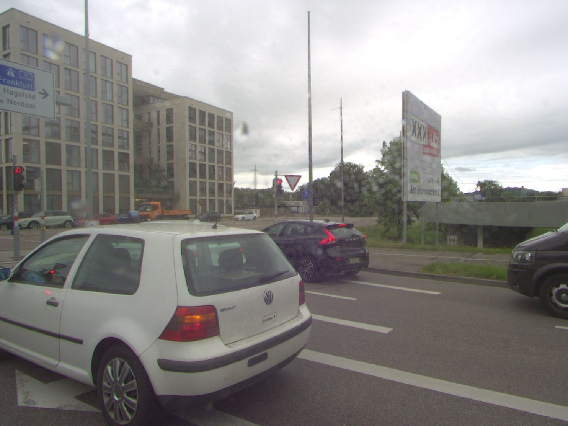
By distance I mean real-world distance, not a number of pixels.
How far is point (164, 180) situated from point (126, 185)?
48.4ft

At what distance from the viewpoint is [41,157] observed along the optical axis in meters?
53.3

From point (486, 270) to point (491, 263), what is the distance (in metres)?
1.94

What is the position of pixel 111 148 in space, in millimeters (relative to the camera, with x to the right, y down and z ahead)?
(-27315, -9891, 61780)

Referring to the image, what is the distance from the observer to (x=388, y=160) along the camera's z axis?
29761 millimetres

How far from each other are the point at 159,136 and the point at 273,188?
2678 inches

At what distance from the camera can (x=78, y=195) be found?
190ft

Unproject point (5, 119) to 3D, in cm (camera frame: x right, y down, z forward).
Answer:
(-3687, -1194, 5252)

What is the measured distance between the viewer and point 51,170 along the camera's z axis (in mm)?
54674

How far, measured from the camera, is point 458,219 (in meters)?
22.2

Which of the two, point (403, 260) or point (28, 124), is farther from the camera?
point (28, 124)

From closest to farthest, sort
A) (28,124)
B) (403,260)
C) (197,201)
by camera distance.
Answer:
(403,260), (28,124), (197,201)

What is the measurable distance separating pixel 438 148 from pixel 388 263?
381 inches

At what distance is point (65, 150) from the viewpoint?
55748 mm

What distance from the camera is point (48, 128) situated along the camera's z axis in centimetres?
5442

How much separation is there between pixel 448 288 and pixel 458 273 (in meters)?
1.34

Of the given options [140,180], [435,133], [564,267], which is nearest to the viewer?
[564,267]

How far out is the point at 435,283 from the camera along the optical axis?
8.56m

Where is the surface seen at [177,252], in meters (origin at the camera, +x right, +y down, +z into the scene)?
(-0.76, 0.27, 2.74)

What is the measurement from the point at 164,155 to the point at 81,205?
2371 cm

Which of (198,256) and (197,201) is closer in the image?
(198,256)

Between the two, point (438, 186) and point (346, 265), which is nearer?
point (346, 265)

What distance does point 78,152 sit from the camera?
2272 inches
